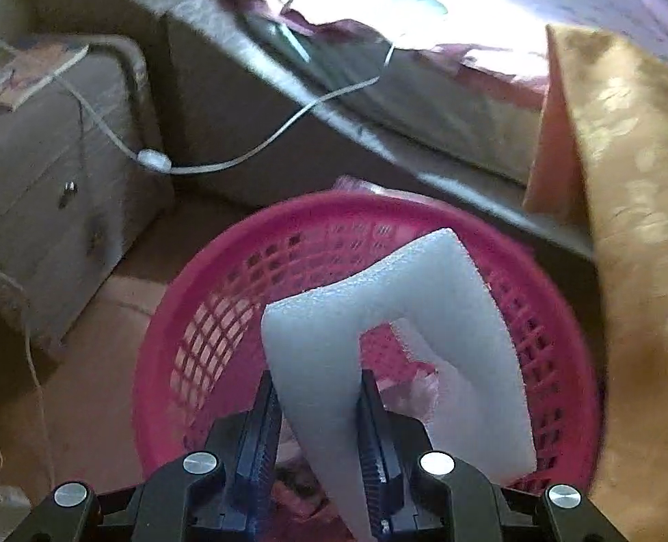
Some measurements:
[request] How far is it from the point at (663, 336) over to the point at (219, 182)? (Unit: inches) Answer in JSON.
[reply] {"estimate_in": 32.7}
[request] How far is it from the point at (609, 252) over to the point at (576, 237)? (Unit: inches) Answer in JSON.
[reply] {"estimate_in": 19.1}
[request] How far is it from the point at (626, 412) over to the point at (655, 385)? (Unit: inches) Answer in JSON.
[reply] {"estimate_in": 0.8}
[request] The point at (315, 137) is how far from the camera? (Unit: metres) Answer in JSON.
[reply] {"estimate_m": 0.668}
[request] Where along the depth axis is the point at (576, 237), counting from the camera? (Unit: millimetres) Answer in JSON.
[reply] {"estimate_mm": 625}
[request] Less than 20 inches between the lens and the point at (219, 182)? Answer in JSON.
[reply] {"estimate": false}
